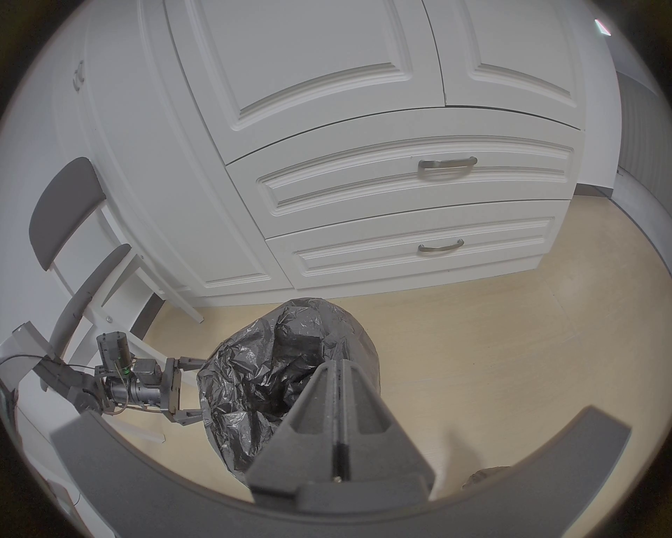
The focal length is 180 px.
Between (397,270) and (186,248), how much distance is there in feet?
1.993

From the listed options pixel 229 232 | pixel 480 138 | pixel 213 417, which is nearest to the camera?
pixel 213 417

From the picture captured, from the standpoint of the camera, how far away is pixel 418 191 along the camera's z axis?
0.305 metres

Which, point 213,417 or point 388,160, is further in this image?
point 388,160

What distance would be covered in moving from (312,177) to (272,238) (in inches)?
6.87

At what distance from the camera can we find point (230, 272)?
506mm

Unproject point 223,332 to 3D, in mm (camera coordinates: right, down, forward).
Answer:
(-418, 232, 586)

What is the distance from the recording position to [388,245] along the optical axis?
0.401 m

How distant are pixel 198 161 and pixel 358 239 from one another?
0.377 m

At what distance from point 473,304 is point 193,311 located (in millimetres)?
992

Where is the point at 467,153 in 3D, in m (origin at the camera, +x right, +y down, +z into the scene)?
(0.227, -0.201, 0.239)

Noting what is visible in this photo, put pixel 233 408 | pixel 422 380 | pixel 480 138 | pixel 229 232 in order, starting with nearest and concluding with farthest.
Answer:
pixel 233 408 < pixel 480 138 < pixel 422 380 < pixel 229 232

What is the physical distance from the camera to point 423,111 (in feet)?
0.681

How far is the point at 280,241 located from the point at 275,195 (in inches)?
4.55

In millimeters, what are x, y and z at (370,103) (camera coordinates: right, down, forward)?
(51, -250, 213)

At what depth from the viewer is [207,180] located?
305mm

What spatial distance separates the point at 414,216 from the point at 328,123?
9.19 inches

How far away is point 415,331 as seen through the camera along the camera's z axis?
429mm

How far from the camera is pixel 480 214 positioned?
12.49 inches

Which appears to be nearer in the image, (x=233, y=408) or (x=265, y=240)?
(x=233, y=408)

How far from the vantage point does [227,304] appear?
0.658 m

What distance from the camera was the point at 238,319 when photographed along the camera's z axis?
60.9 cm

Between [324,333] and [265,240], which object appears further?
[265,240]
